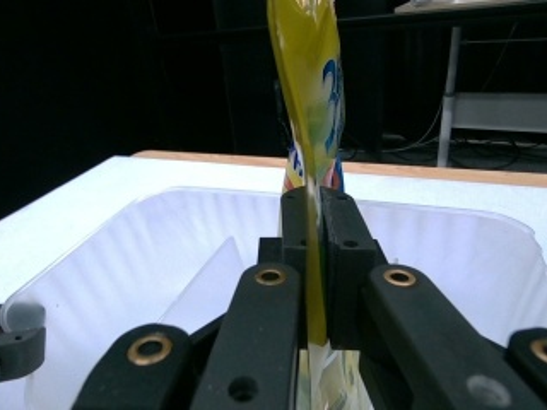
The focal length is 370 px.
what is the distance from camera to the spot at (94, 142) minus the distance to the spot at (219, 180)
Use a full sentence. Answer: The camera's distance to the spot at (94, 142) is greater than its distance to the spot at (219, 180) by 0.830m.
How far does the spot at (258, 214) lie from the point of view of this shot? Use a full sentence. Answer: The spot at (258, 214) is at a depth of 0.248m.
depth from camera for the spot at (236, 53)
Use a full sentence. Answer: The z-distance from the camera to the spot at (236, 53) is 1.437m.
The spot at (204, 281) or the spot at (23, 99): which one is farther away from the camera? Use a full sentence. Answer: Of the spot at (204, 281) and the spot at (23, 99), the camera is farther from the spot at (23, 99).
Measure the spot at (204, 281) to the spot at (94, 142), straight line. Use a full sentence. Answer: The spot at (204, 281) and the spot at (94, 142) sit about 1.233m from each other.
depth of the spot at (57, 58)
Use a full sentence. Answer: The estimated depth of the spot at (57, 58) from the camera is 1.134m.
